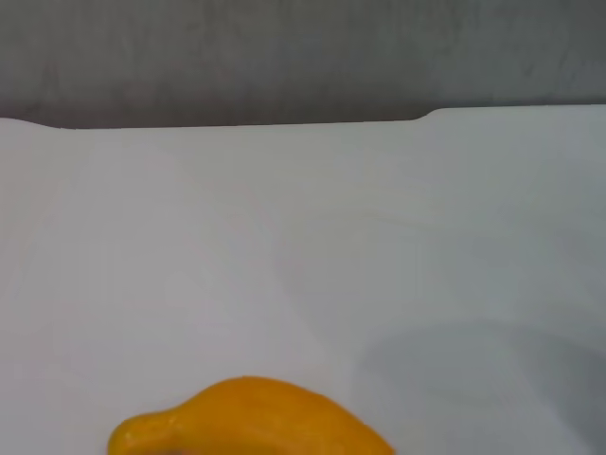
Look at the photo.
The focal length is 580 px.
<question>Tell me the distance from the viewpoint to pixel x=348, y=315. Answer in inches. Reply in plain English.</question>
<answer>Seen from the camera, pixel x=348, y=315 lies at a depth of 12.2 inches.</answer>
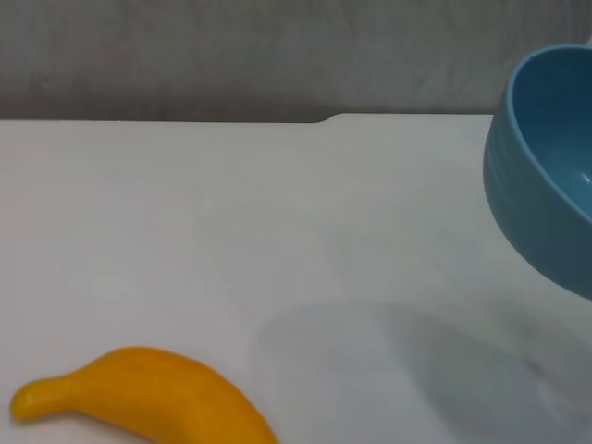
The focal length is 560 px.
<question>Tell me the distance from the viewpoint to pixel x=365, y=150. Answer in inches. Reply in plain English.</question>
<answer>Seen from the camera, pixel x=365, y=150 lies at a depth of 22.1 inches.</answer>
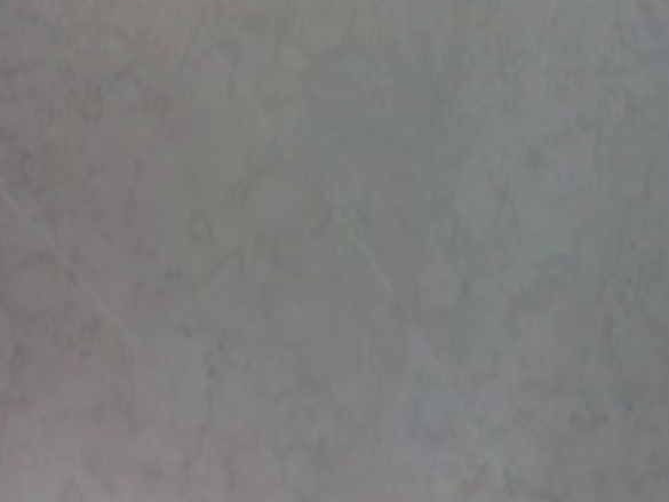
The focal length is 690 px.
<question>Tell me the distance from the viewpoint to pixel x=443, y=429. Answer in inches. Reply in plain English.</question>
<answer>Seen from the camera, pixel x=443, y=429 lies at a depth of 21.2 inches.</answer>
